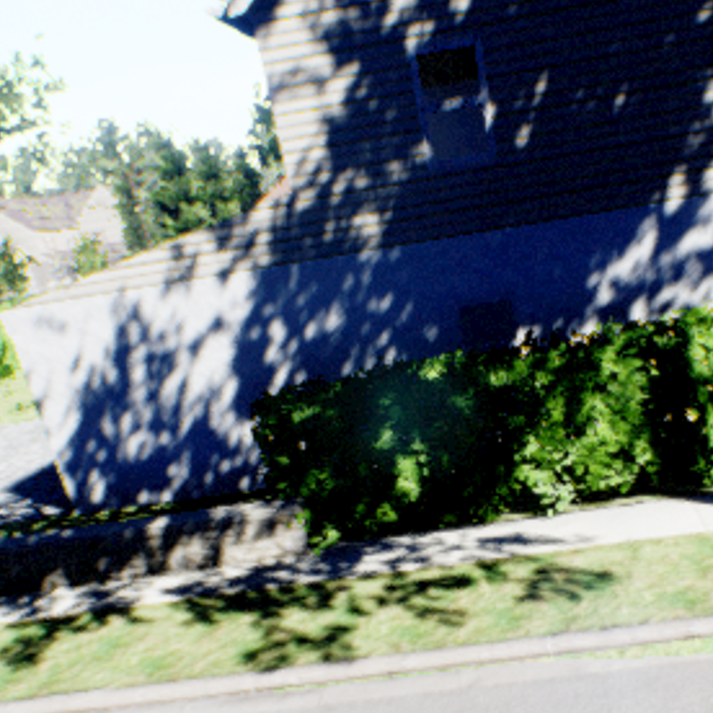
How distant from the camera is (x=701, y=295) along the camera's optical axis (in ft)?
40.8

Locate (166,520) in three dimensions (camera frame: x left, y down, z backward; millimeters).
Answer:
(2376, 2168, -10910)

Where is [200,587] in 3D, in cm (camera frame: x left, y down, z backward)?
(190, 290, -1030)

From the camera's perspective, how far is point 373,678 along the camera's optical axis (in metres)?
7.42

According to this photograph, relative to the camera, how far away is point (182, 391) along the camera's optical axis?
14339 mm

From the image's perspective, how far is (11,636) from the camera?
32.9 ft

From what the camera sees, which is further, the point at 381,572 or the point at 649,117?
the point at 649,117

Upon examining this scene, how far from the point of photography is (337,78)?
1299cm

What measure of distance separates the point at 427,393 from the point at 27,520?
870 centimetres

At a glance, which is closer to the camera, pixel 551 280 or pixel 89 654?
pixel 89 654

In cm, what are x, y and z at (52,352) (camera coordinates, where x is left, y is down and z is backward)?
(477, 11, -1463)

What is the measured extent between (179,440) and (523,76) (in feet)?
25.7

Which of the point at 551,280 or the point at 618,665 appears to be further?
the point at 551,280

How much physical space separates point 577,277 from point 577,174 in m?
1.46

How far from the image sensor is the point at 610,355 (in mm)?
9966

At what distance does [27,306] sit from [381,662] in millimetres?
9520

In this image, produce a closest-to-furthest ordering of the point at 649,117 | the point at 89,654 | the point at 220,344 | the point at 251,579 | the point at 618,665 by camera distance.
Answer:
the point at 618,665 < the point at 89,654 < the point at 251,579 < the point at 649,117 < the point at 220,344

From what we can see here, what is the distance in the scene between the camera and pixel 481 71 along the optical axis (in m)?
12.6

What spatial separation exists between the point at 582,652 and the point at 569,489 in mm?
3282

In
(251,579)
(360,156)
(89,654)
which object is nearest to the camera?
(89,654)

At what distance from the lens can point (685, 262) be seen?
40.7ft

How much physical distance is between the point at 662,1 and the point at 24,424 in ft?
67.9

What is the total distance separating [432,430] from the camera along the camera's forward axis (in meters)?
10.2
